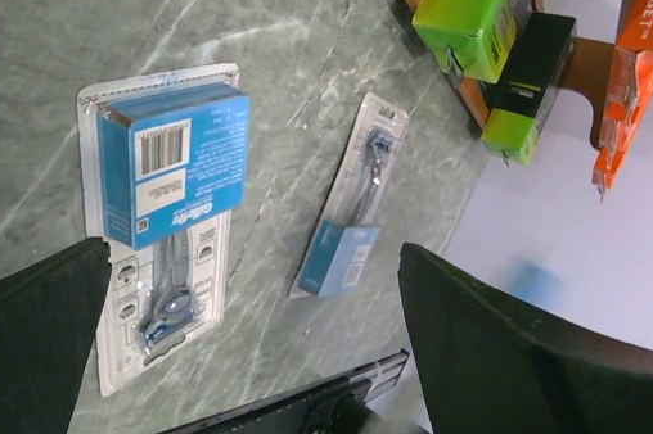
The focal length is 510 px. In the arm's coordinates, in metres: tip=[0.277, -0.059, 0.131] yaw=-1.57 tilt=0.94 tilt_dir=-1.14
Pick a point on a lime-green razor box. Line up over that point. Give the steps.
Lime-green razor box: pixel (473, 9)
Where the gripper would land: (39, 139)
Offset right in the picture ≈ 0.296 m
Offset up in the picture ≈ 0.020 m
Picture right, in the arm's axes = (cos(yaw), sin(yaw)) = (cos(-1.57), sin(-1.57)) = (0.001, -1.000)
Picture up, in the arm's axes = (-sin(yaw), cos(yaw)) = (1.000, 0.001)
Move = offset right × picture right + offset up × picture up = 0.296 × (0.001, -1.000) + 0.020 × (1.000, 0.001) = (0.020, -0.296) m
Target = tip + move = (0.277, -0.059) + (0.020, -0.296) = (0.297, -0.355) m
Distance to move = √(0.020² + (-0.296)²) = 0.297 m
Lined up already (within 0.02 m)? 0.297 ≥ 0.02, so no
